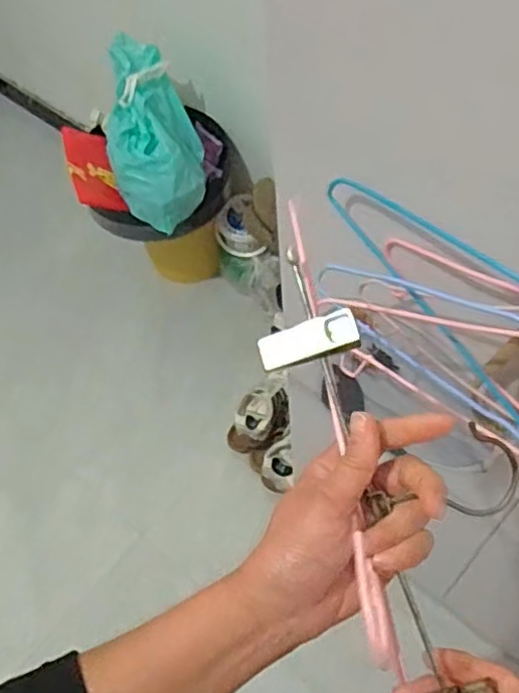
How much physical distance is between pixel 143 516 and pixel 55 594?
276 millimetres

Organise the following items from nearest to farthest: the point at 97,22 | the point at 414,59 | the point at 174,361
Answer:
the point at 414,59
the point at 174,361
the point at 97,22

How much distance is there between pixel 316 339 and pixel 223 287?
147.9cm

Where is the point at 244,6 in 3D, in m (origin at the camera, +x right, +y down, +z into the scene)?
(-0.048, -1.159, 2.334)

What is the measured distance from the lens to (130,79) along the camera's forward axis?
4.614 ft

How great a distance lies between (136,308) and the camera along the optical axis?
1.87 meters

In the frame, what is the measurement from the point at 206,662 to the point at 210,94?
7.831 ft

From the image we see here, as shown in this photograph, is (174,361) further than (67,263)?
No

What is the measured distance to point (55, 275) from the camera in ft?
6.76

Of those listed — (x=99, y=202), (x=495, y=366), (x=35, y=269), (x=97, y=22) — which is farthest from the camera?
(x=97, y=22)

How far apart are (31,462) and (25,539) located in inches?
7.69

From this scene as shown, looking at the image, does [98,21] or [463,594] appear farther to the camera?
[98,21]

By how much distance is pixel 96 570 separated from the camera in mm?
1557

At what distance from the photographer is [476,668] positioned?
367mm

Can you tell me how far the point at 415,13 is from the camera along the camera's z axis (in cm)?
93.0

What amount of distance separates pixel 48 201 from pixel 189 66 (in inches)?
29.10

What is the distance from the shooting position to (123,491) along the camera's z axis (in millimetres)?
1638

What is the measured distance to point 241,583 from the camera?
345 mm

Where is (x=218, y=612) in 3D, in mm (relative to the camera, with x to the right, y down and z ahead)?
(-22, 145, 344)

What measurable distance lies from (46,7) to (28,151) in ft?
1.57

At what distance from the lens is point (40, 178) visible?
87.77 inches

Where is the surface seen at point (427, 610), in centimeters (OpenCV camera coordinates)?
(34.1, 53.5, 126.7)

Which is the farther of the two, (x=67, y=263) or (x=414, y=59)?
(x=67, y=263)
